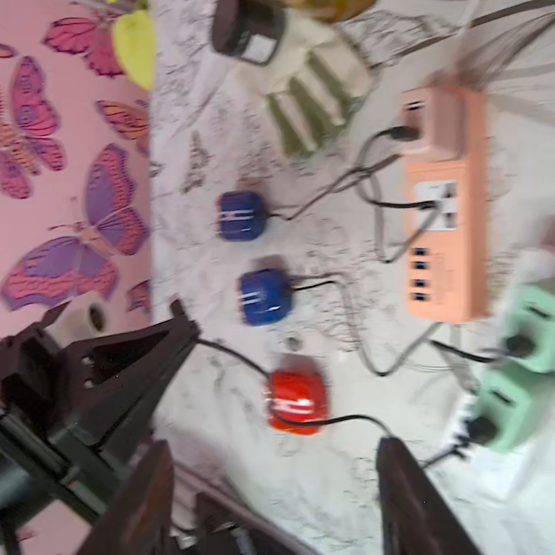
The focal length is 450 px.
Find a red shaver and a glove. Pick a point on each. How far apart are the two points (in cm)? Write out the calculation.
Red shaver: pixel (295, 402), depth ≈ 42.8 cm
Glove: pixel (309, 90), depth ≈ 45.3 cm
Offset in the image plane ≈ 28.6 cm
Depth offset = 45.3 - 42.8 = 2.5 cm
Straight-line distance = √(offset in the image plane² + depth offset²) = √(28.6² + 2.5²) = 28.7 cm
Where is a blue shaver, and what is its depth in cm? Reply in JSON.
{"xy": [265, 298], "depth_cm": 46.7}
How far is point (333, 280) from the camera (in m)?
0.432
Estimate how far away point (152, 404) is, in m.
0.247
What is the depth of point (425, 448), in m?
0.358
